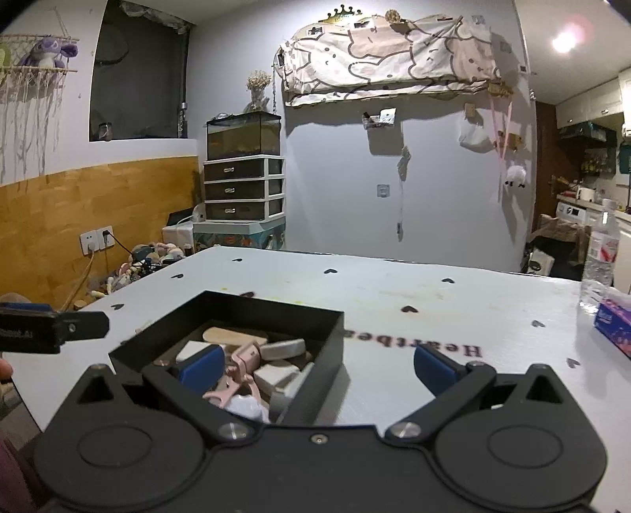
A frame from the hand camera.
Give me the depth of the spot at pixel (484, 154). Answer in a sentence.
The spot at pixel (484, 154) has a depth from the camera of 100.8 cm.
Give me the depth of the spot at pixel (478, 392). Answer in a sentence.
The spot at pixel (478, 392) has a depth from the camera of 6.8 cm.
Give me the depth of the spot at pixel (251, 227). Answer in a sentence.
The spot at pixel (251, 227) has a depth from the camera of 116.5 cm.
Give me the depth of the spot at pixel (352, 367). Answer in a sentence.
The spot at pixel (352, 367) has a depth from the camera of 33.5 cm.
